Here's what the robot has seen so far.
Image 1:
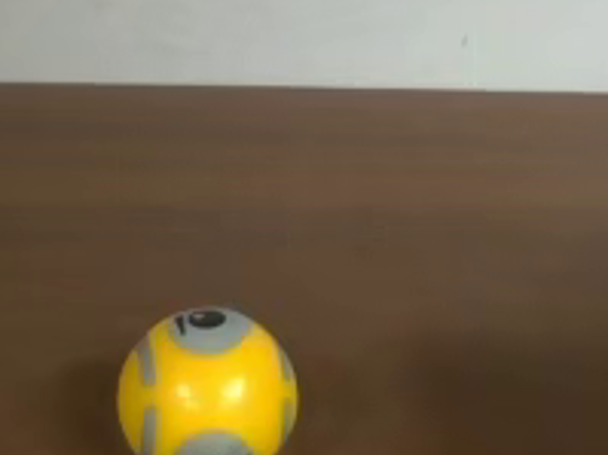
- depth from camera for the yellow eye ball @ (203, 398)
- 12.0 inches.
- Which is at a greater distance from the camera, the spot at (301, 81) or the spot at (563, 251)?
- The spot at (301, 81).
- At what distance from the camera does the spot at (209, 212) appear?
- 19.3 inches.
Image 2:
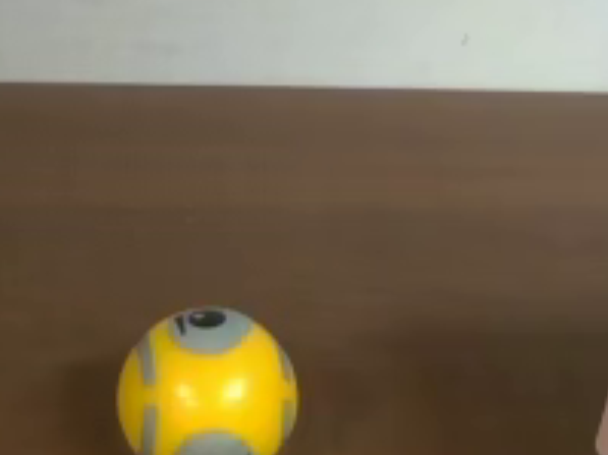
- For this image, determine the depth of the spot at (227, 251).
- 18.1 inches.
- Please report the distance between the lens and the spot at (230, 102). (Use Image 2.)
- 23.7 inches.
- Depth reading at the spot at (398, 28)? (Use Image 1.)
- 24.1 inches.
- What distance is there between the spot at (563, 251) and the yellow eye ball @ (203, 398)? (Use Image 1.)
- 9.2 inches.
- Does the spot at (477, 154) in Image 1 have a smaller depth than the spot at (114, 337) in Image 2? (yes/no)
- No.
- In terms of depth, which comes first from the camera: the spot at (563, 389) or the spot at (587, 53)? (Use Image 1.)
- The spot at (563, 389).
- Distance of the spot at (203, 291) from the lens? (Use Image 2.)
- 16.9 inches.
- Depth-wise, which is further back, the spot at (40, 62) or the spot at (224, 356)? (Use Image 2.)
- The spot at (40, 62).
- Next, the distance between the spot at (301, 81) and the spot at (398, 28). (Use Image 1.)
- 2.7 inches.
